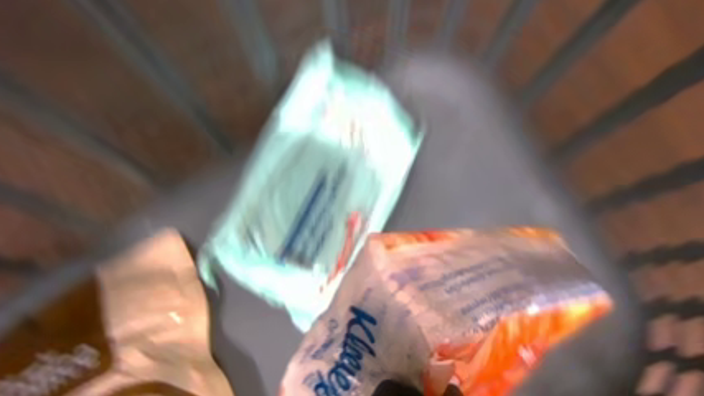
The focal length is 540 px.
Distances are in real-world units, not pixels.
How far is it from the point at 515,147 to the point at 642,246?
8.8 centimetres

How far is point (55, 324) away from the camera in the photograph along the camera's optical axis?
26.7 cm

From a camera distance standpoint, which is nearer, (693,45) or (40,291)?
(693,45)

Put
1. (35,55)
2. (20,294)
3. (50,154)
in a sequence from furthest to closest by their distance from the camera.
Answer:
(20,294)
(50,154)
(35,55)

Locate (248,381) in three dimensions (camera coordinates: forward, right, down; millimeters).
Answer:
(283, -53, 96)

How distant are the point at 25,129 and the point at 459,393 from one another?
0.543ft

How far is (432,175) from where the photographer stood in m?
0.30

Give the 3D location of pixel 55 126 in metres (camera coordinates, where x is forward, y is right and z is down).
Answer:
(0.191, -0.097, -0.024)

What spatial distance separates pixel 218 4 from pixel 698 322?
24.9 cm

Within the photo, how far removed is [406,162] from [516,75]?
0.07 m

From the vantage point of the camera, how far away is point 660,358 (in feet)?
0.85

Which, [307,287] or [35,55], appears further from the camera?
[307,287]

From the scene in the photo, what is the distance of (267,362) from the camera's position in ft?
0.93

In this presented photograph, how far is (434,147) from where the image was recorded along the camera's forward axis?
303mm

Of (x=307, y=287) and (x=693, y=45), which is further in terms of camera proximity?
(x=307, y=287)

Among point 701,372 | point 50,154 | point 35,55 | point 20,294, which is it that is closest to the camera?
point 35,55

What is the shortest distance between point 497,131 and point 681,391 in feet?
0.54

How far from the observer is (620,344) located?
0.28m

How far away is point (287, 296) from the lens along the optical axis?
0.887 feet

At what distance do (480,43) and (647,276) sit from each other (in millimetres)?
149

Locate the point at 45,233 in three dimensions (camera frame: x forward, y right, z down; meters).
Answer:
(0.252, -0.133, 0.016)

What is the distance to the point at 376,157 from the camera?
0.898 feet

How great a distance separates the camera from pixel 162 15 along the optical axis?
17.4cm
